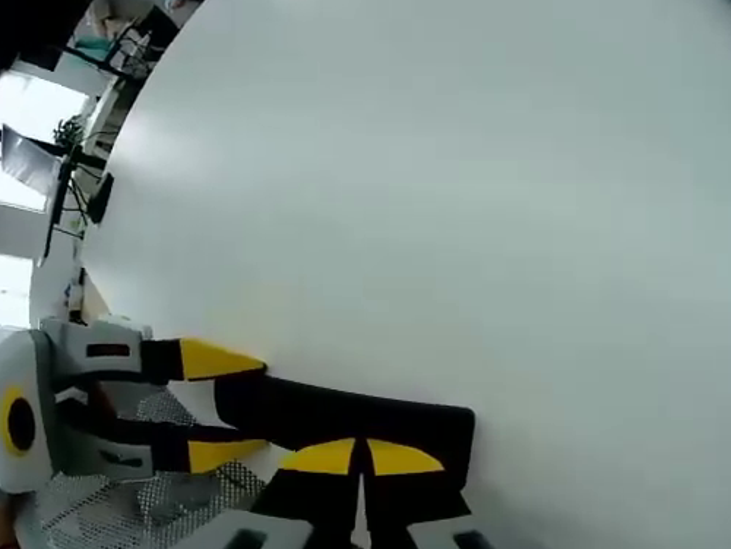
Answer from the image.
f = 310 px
### Please tell me the depth of pixel [256, 85] as seen from the camera.
23.7 cm.

### Which object, pixel [244, 97] or pixel [363, 119], has more distance to the camera?
Pixel [244, 97], it's more distant.

### what depth is pixel [336, 464] at
8.4 cm from the camera.

